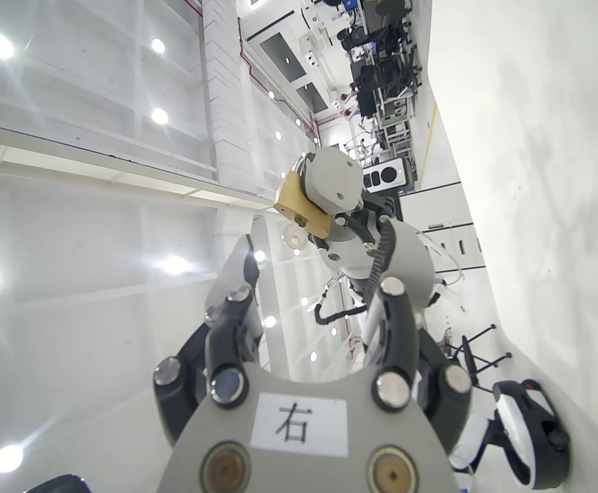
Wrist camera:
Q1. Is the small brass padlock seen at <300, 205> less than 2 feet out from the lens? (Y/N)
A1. Y

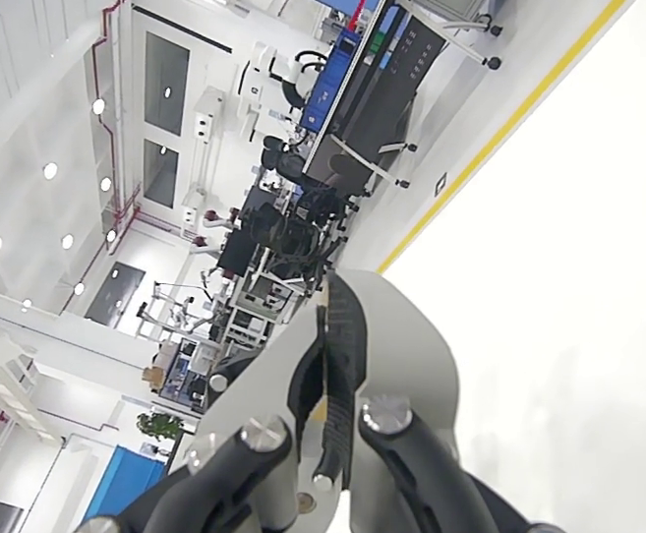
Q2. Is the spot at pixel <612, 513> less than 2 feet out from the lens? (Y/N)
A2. Y

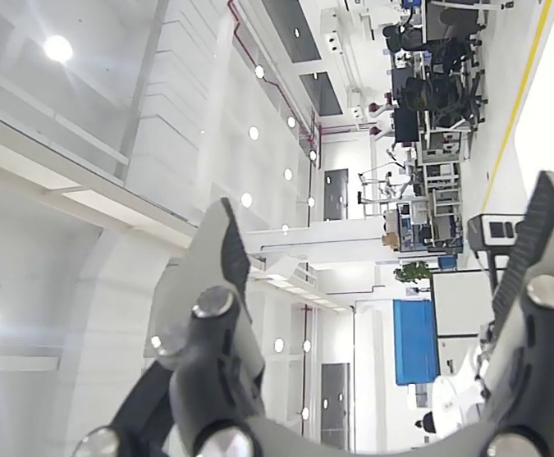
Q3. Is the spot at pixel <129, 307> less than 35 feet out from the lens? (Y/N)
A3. Y

